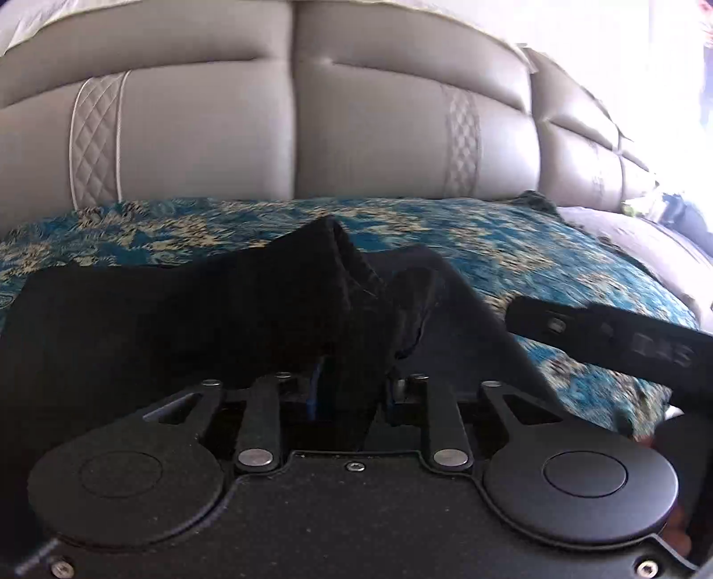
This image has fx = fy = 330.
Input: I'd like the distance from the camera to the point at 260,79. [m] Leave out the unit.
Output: 0.458
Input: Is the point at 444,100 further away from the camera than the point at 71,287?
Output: yes
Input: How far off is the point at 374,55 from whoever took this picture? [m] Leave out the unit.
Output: 0.533
